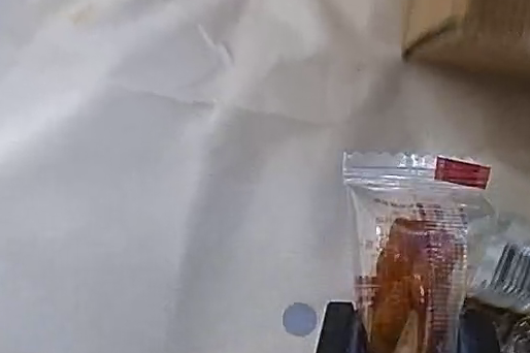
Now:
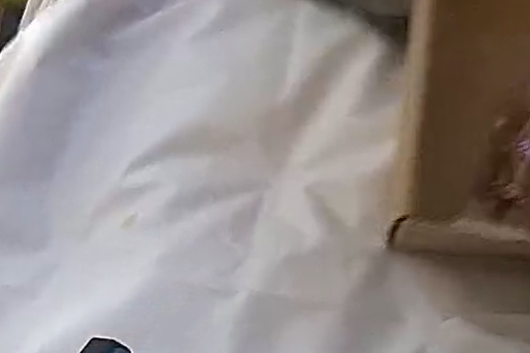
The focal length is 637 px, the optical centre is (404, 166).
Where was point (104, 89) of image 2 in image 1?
out of view
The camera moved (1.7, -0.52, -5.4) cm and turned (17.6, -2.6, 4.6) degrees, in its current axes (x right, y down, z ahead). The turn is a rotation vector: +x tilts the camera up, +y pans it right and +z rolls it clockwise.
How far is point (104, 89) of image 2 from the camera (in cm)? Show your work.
Same point in image 1: out of view, so can't triangulate
Estimated depth ≈ 30.6 cm
